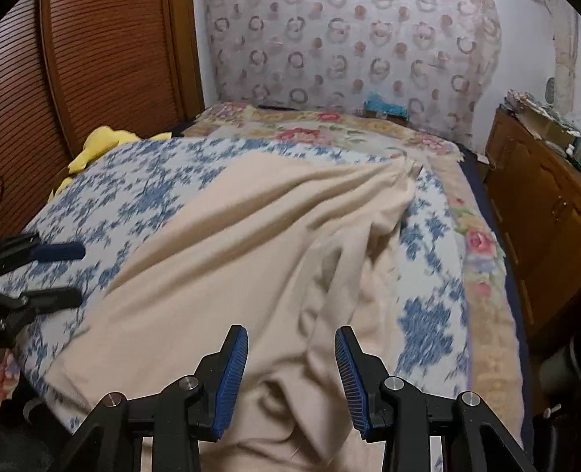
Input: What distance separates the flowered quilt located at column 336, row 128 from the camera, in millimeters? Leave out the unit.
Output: 1406
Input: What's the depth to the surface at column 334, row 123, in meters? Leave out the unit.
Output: 1.462
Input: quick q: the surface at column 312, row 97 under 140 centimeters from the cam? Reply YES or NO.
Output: NO
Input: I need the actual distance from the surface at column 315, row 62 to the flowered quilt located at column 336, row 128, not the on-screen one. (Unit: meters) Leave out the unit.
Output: 0.773
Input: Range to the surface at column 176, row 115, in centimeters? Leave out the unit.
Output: 134.9
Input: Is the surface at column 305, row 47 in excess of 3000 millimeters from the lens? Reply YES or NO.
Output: NO
